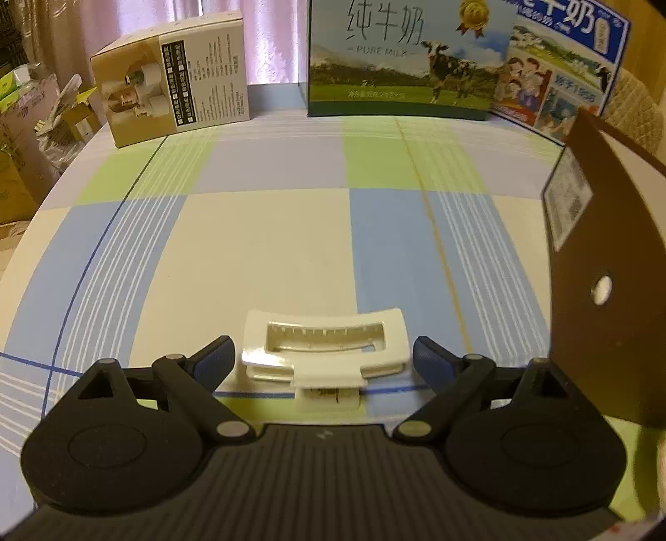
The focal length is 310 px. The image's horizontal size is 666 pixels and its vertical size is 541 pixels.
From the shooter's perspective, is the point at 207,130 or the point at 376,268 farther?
the point at 207,130

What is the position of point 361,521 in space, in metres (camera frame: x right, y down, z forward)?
(0.006, 0.041, 0.036)

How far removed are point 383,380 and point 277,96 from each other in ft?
1.284

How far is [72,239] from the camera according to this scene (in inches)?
8.62

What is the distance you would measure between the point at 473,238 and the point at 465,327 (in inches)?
3.39

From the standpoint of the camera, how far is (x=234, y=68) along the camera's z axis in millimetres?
286

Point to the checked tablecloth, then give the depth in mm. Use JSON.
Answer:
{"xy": [267, 250], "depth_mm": 220}

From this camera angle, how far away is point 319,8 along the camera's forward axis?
241mm

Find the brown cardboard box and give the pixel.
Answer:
(612,299)

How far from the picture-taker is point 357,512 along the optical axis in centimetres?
3.8

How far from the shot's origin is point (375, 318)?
0.158m

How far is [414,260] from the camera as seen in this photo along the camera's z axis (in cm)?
21.9

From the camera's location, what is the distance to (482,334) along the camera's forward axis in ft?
0.599

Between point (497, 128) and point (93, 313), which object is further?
point (497, 128)

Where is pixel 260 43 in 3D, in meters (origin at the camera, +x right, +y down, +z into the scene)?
(-0.257, -0.888, 0.997)

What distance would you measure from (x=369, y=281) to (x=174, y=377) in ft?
0.488

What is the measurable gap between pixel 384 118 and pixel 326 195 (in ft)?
0.578

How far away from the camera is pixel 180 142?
12.35 inches

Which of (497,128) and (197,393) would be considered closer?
(197,393)
